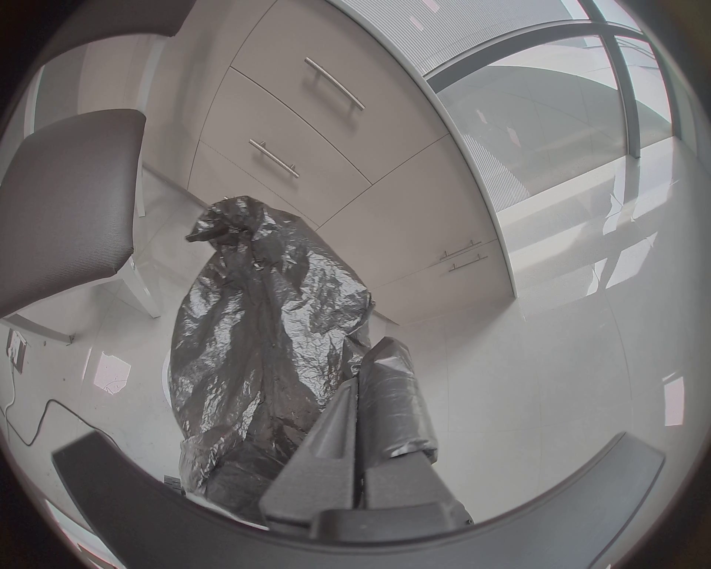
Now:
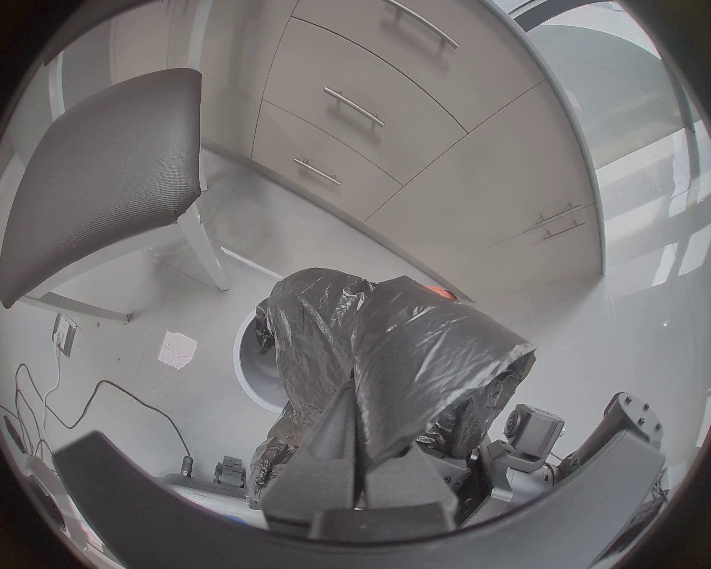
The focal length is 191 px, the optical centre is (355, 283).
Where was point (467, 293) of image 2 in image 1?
[390, 317]
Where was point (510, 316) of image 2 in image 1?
[429, 337]
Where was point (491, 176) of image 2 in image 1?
[395, 221]
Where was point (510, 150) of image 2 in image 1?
[410, 199]
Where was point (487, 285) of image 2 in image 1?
[406, 311]
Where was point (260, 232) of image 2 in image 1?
[190, 261]
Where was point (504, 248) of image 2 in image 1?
[415, 280]
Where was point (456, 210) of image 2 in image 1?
[367, 248]
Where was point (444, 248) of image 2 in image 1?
[362, 280]
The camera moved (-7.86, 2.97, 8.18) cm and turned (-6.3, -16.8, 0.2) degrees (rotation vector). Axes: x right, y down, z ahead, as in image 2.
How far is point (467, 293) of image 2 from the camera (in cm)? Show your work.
Same point in image 1: (390, 317)
Lens distortion: too large to triangulate
Depth by eye ≈ 90.8 cm
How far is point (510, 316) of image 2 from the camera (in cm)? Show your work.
Same point in image 1: (429, 337)
Lens distortion: too large to triangulate
Depth by eye ≈ 76.6 cm
